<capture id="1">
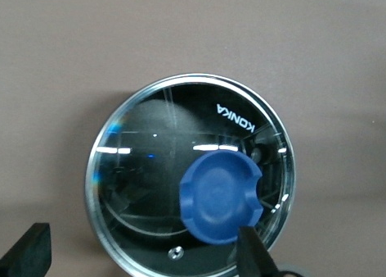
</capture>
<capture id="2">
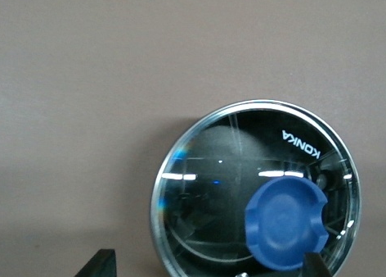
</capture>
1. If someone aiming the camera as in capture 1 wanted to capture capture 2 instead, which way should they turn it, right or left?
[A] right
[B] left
B
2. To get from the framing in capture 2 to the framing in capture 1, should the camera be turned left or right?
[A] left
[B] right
B
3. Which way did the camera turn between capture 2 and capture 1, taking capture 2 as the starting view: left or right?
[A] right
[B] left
A
